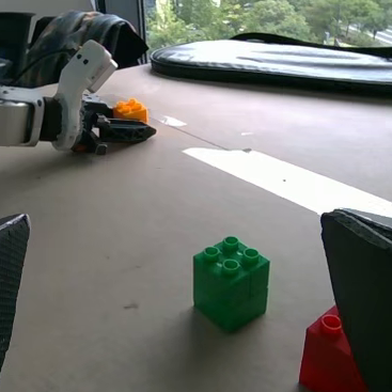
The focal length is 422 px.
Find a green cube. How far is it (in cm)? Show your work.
Location: (231, 286)
Edge pixels: (193, 284), (268, 284)
Size in the image = 268 - 193 = 75 px
Real size: about 4.4 cm
Depth = focal length * real size / size in the image = 422 * 4.4 / 75 = 24.8 cm
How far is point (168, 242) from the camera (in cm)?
33.0
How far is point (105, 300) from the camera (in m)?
0.277
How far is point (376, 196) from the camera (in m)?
0.363
